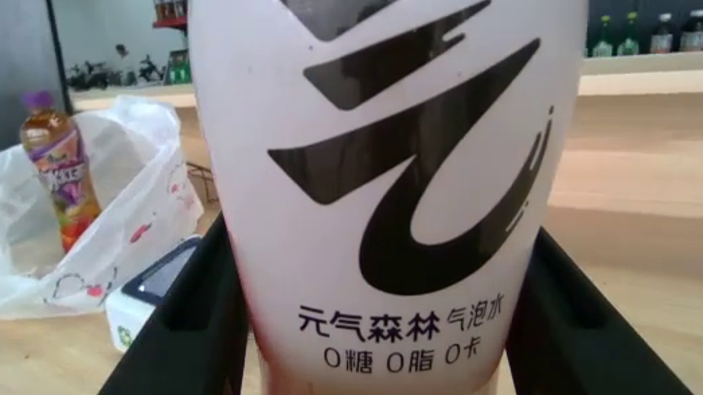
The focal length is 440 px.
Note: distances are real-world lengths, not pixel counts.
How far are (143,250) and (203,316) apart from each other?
442 millimetres

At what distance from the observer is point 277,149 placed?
0.212 ft

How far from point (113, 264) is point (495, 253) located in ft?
1.550

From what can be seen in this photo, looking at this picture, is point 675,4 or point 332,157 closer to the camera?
point 332,157

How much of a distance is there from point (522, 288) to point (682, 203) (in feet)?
1.748

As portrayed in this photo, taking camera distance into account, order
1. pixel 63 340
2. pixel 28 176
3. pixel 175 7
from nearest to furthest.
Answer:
pixel 63 340 → pixel 28 176 → pixel 175 7

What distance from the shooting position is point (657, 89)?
396 mm

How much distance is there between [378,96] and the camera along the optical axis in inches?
2.32

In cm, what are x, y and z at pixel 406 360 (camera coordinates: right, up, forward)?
(1.0, -3.0, 7.9)

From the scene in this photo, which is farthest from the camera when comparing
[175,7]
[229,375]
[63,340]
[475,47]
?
[175,7]

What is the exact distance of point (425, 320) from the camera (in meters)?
0.076

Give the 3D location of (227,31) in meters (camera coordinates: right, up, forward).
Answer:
(-0.017, 0.023, 0.061)

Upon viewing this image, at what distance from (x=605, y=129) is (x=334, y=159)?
0.541 meters

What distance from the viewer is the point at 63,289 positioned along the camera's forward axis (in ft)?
1.440

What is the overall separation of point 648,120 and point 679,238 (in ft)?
0.430

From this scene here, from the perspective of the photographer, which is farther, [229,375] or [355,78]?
[229,375]

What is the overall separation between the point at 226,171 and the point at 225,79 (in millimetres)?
16

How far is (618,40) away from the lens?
1.680 metres

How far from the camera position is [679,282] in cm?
40.9

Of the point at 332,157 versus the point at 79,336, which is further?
the point at 79,336

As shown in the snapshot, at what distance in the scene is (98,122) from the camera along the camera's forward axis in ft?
1.948

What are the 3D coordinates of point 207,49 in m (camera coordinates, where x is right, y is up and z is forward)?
(-0.021, 0.022, 0.064)

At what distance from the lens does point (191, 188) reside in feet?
1.847
